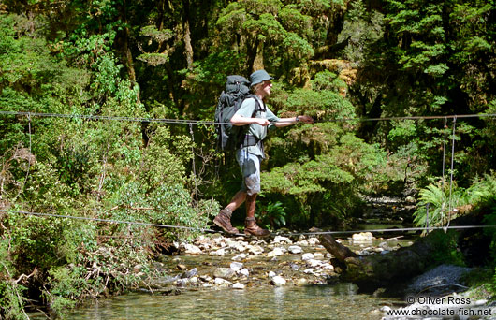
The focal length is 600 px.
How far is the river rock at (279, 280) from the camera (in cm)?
1357.4
